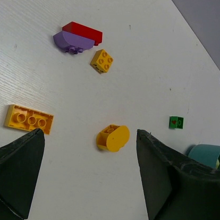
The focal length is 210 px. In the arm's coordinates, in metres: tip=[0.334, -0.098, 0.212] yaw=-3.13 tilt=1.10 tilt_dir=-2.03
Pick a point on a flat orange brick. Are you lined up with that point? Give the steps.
Flat orange brick: pixel (29, 118)
Spot straight below the gripper: (6, 125)
Gap right in the picture ≈ 0.029 m
Gap up in the picture ≈ 0.009 m
Picture right, in the arm's axes = (cos(yaw), sin(yaw)) = (cos(-3.13), sin(-3.13)) = (-1.000, -0.012)
Picture up, in the arm's axes = (-sin(yaw), cos(yaw)) = (0.012, -1.000)
Move = gap right * picture right + gap up * picture up = 0.029 * (-1.000, -0.012) + 0.009 * (0.012, -1.000) = (-0.029, -0.009) m
Goal = tip + move = (0.334, -0.098) + (-0.029, -0.009) = (0.305, -0.107) m
Distance to move = sqrt((-0.029)^2 + (-0.009)^2) = 0.030 m
Lined up (within 0.02 m)? 0.030 >= 0.02, so no
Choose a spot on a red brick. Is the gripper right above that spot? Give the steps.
Red brick: pixel (84, 31)
Spot straight below the gripper: (6, 125)
Gap right in the picture ≈ 0.115 m
Gap up in the picture ≈ 0.155 m
Picture right, in the arm's axes = (cos(yaw), sin(yaw)) = (cos(-3.13), sin(-3.13)) = (-1.000, -0.012)
Picture up, in the arm's axes = (-sin(yaw), cos(yaw)) = (0.012, -1.000)
Move = gap right * picture right + gap up * picture up = 0.115 * (-1.000, -0.012) + 0.155 * (0.012, -1.000) = (-0.113, -0.156) m
Goal = tip + move = (0.334, -0.098) + (-0.113, -0.156) = (0.221, -0.254) m
Distance to move = sqrt((-0.113)^2 + (-0.156)^2) = 0.193 m
Lined up (within 0.02 m)? 0.193 >= 0.02, so no
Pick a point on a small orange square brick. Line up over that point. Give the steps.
Small orange square brick: pixel (101, 60)
Spot straight below the gripper: (6, 125)
Gap right in the picture ≈ 0.163 m
Gap up in the picture ≈ 0.115 m
Picture right, in the arm's axes = (cos(yaw), sin(yaw)) = (cos(-3.13), sin(-3.13)) = (-1.000, -0.012)
Picture up, in the arm's axes = (-sin(yaw), cos(yaw)) = (0.012, -1.000)
Move = gap right * picture right + gap up * picture up = 0.163 * (-1.000, -0.012) + 0.115 * (0.012, -1.000) = (-0.162, -0.117) m
Goal = tip + move = (0.334, -0.098) + (-0.162, -0.117) = (0.172, -0.215) m
Distance to move = sqrt((-0.162)^2 + (-0.117)^2) = 0.200 m
Already lined up (within 0.02 m)? 0.200 >= 0.02, so no
